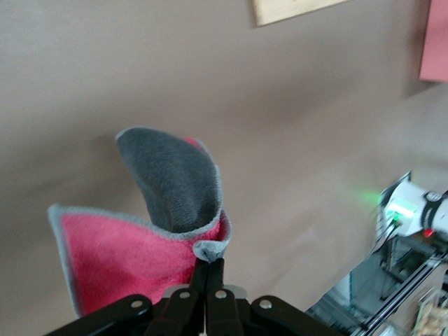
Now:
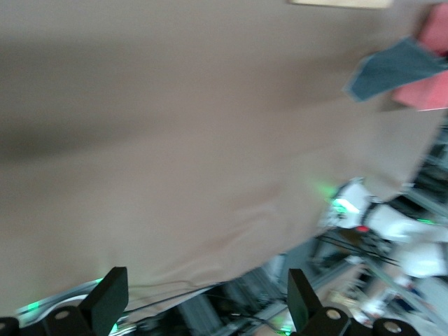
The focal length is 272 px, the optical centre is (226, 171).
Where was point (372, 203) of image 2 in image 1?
[427, 201]
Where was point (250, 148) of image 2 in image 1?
[265, 184]
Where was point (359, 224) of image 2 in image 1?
[420, 227]
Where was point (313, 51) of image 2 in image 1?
[303, 64]
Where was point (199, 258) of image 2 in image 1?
hidden
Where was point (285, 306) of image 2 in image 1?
[367, 334]
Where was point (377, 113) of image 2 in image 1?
[403, 99]
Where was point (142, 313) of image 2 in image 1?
out of view
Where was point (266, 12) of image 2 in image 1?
[235, 45]
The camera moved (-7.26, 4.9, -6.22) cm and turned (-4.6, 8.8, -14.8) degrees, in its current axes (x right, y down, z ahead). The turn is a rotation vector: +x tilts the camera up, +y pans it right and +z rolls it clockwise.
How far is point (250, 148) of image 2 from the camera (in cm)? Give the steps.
In image 1: (265, 184)
Lens distortion: small
Corrected for the turn = (265, 184) rotated by (4.6, -8.8, 14.8) degrees = (222, 166)
Disparity in x = 222 - 250 = -28 px
Pixels from centre = 222 - 226 = -4 px
Depth = (focal length * move right - pixels from centre * move ahead) / disparity = (272 * (-7.26) - (-4) * (-6.22)) / (-28) = (-1974.72 - 24.88) / (-28) = -1999.6 / (-28) = 71.4 cm
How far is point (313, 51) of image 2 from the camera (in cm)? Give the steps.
In image 1: (303, 64)
Lens distortion: small
Corrected for the turn = (303, 64) rotated by (4.6, -8.8, 14.8) degrees = (289, 61)
Disparity in x = 289 - 313 = -24 px
Pixels from centre = 289 - 226 = 63 px
Depth = (focal length * move right - pixels from centre * move ahead) / disparity = (272 * (-7.26) - 63 * (-6.22)) / (-24) = (-1974.72 - (-391.86)) / (-24) = -1582.86 / (-24) = 66.0 cm
